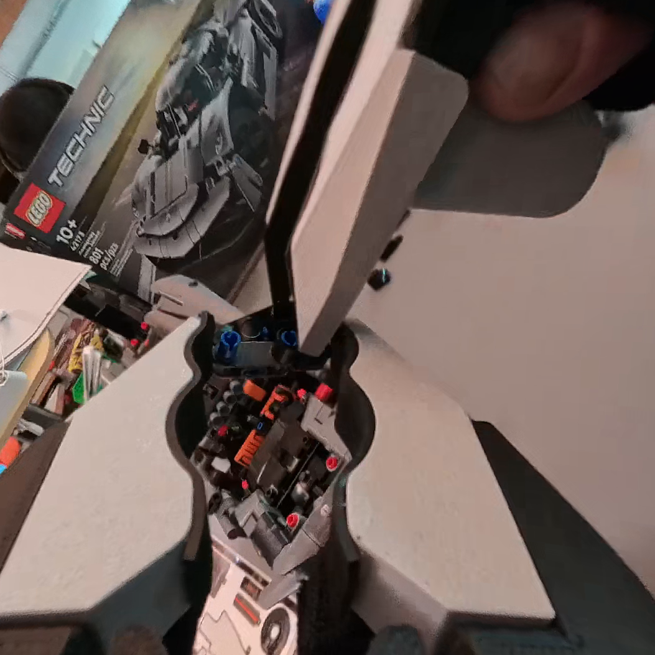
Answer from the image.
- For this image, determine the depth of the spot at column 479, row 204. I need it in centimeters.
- 11.8 cm
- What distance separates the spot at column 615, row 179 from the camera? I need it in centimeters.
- 25.2 cm
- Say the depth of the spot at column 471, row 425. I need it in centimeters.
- 9.4 cm
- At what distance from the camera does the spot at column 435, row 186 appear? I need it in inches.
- 4.5 in
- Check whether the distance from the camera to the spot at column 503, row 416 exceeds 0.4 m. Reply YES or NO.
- NO
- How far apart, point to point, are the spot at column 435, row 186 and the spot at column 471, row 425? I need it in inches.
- 2.0 in
